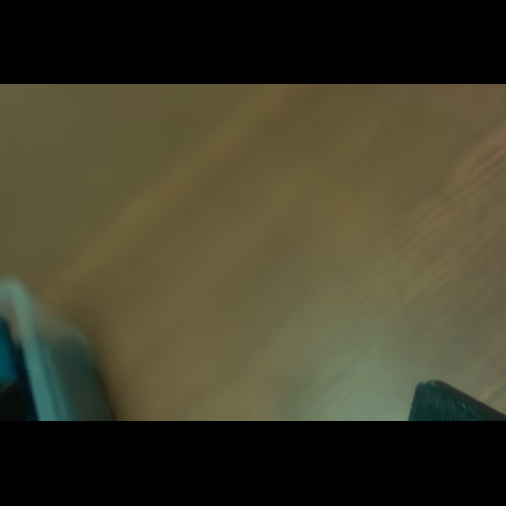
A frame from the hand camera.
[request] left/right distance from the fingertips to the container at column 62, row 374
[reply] Left: 16.6 centimetres.
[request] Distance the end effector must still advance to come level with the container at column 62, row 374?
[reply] 27.0 centimetres.
